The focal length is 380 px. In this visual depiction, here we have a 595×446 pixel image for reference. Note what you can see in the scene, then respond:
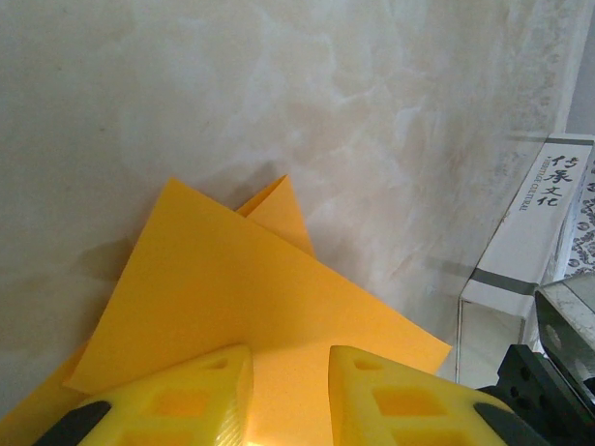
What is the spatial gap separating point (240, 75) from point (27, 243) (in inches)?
1.96

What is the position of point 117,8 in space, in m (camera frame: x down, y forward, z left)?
(-0.033, 0.057, 0.028)

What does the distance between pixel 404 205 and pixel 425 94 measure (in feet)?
0.145

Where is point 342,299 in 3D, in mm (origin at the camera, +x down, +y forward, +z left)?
(23, 113, -13)

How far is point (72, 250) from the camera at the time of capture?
0.060 meters

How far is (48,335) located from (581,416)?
8.17 inches

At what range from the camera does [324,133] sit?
10.5 centimetres

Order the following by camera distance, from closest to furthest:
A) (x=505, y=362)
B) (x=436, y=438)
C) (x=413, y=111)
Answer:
(x=436, y=438) < (x=413, y=111) < (x=505, y=362)

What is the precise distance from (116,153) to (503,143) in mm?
268

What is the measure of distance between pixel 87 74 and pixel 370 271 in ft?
0.373

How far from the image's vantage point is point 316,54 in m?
0.095

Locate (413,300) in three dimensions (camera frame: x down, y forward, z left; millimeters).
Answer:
(38, 190, -57)

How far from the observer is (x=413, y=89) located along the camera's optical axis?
0.461ft

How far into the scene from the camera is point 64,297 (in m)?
0.060

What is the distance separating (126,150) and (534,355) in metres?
0.216

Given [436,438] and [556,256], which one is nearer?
[436,438]

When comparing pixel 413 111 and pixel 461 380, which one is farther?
pixel 461 380

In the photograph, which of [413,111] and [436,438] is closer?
[436,438]

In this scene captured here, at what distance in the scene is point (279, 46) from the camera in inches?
3.35

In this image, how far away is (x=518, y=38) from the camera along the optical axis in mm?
237

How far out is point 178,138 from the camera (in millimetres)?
70

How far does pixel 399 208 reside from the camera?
0.153m

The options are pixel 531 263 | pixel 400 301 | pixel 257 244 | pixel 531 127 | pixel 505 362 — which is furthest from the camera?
pixel 531 127
